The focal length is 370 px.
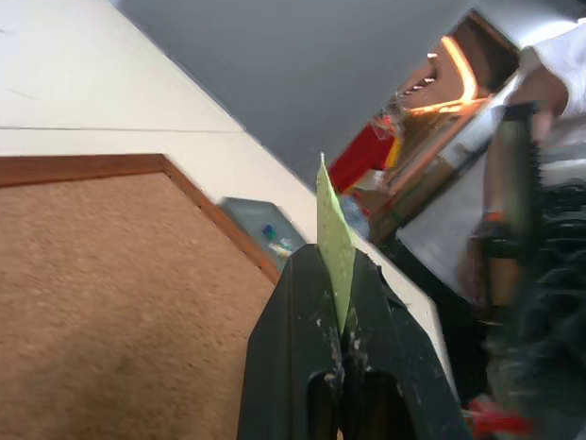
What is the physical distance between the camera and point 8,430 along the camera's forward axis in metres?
0.10

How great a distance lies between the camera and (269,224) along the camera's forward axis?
0.34m

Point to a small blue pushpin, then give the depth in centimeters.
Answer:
(268, 230), 32.6 centimeters

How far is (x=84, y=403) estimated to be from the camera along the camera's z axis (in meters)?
0.12

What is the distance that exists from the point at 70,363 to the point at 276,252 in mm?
187

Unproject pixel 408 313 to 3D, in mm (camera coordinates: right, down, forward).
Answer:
(21, 17, 68)

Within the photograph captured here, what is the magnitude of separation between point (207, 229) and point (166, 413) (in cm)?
14.2

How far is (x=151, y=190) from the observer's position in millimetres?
252

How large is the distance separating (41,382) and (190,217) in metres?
0.15

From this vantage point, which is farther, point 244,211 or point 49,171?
point 244,211

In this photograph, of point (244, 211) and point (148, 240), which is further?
point (244, 211)

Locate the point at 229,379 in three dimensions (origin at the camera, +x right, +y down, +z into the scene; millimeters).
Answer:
(-30, 75, 172)

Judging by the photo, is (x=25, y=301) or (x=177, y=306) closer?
(x=25, y=301)

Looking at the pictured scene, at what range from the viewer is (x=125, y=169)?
0.25m

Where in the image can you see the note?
(332,221)

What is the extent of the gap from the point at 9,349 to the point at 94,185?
0.380 feet

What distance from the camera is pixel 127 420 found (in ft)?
0.42

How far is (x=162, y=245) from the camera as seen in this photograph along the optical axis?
216 millimetres

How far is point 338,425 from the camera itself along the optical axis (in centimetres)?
6.1
